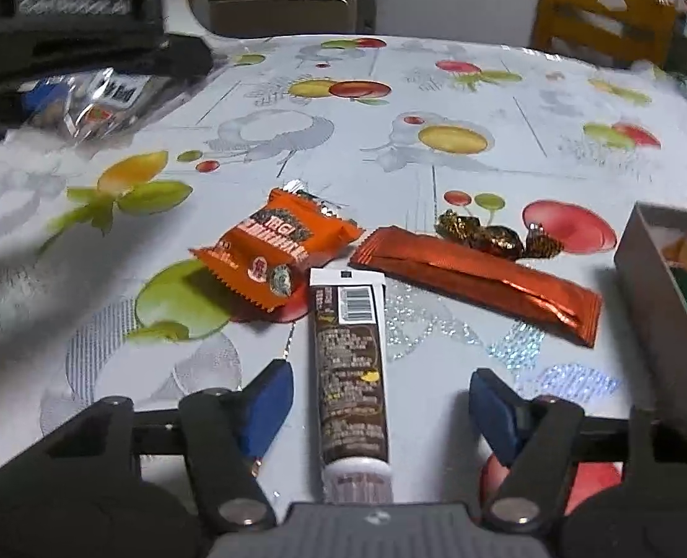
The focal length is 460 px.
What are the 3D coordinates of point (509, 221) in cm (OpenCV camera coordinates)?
(9.7, -3.4, 25.8)

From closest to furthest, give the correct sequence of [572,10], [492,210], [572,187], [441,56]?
[492,210] < [572,187] < [441,56] < [572,10]

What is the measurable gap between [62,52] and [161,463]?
0.135 meters

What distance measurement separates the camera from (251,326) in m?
0.199

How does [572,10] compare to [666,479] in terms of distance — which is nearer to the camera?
[666,479]

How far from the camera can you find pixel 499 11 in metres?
1.203

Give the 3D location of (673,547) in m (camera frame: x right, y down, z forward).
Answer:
(0.040, 0.034, 0.039)

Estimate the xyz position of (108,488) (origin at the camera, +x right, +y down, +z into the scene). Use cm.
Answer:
(-3.5, 3.1, 5.7)

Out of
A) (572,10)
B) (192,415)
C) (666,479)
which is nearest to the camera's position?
(666,479)

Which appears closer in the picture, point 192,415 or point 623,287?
point 192,415

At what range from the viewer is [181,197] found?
0.282 m

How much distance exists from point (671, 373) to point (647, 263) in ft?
0.179

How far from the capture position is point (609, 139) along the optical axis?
0.360 meters

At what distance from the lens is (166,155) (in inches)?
13.08

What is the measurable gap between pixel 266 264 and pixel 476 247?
0.102 m

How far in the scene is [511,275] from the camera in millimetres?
201

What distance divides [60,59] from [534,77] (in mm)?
542

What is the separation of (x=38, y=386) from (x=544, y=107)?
0.469 metres

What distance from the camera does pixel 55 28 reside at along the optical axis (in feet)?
0.286

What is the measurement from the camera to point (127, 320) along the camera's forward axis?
20.1 cm

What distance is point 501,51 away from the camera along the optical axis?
589 mm

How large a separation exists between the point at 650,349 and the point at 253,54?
1.879 feet

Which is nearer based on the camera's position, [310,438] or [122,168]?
[310,438]
